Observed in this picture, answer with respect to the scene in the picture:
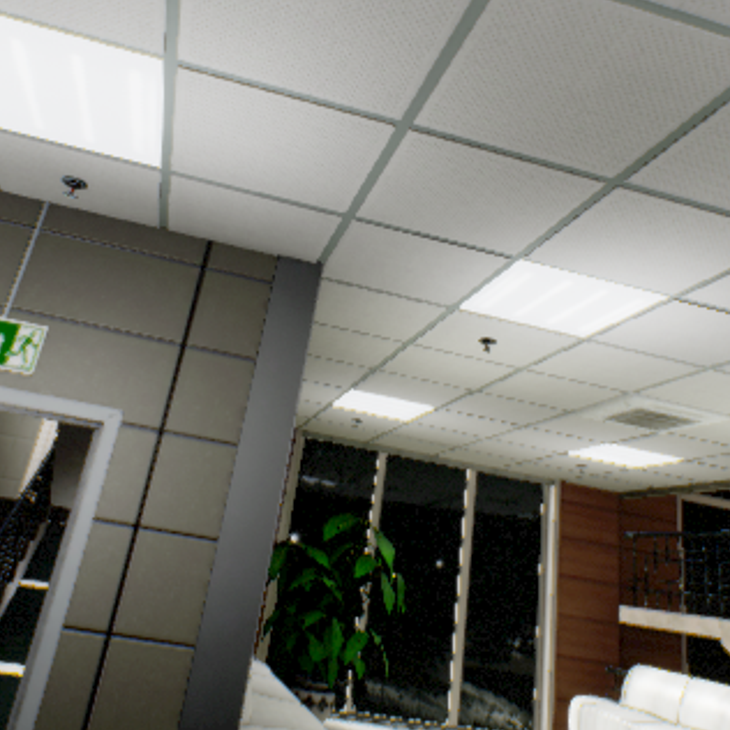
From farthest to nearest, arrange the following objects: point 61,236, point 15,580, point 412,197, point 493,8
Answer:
point 15,580
point 61,236
point 412,197
point 493,8

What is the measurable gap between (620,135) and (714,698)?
7.90 meters

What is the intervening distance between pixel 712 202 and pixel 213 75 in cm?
228

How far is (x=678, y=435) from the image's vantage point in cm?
774

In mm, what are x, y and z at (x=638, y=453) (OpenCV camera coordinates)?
(3141, 921, 8909)

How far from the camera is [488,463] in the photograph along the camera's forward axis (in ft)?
36.5

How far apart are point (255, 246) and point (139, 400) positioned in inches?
44.6

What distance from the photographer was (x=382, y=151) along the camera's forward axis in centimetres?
327

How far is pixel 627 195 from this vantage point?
3.33 metres

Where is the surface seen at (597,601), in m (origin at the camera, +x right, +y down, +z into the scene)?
(3.29, 3.20, 11.44)

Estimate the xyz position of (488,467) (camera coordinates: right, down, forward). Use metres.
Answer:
(1.81, 1.38, 11.42)

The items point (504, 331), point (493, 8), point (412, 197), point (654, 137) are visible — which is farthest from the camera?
point (504, 331)

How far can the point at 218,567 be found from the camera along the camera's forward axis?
4.20 meters

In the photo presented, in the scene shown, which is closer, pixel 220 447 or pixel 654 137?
pixel 654 137

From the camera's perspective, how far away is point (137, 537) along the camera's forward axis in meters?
4.15

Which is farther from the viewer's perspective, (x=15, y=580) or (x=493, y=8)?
(x=15, y=580)

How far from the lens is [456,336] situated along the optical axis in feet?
18.7

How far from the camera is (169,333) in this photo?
14.4ft

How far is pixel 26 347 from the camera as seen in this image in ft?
13.6

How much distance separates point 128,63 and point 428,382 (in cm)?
480

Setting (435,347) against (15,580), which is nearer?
(435,347)

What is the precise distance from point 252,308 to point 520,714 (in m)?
8.54

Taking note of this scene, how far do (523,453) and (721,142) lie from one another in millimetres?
7468
